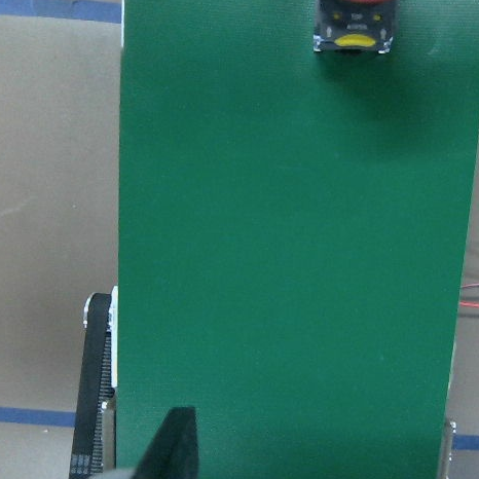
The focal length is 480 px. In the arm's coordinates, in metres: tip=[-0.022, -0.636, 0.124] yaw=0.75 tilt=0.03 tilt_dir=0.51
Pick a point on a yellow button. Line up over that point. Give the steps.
Yellow button: pixel (355, 39)
Spot straight below the gripper: (326, 356)
Offset right in the image ≈ 0.010 m
Offset up in the image ≈ 0.128 m
Image right, in the arm's axes = (cos(yaw), sin(yaw)) = (cos(0.75), sin(0.75)) = (0.732, 0.682)
Image up, in the arm's axes = (-sin(yaw), cos(yaw)) = (-0.682, 0.732)
Move = offset right × image right + offset up × image up = 0.010 × (0.732, 0.682) + 0.128 × (-0.682, 0.732) = (-0.080, 0.101) m
Goal = tip + move = (-0.022, -0.636) + (-0.080, 0.101) = (-0.102, -0.535) m
Length of the move = √((-0.080)² + 0.101²) = 0.129 m
Lined up before moving (within 0.02 m)? 0.129 ≥ 0.02, so no
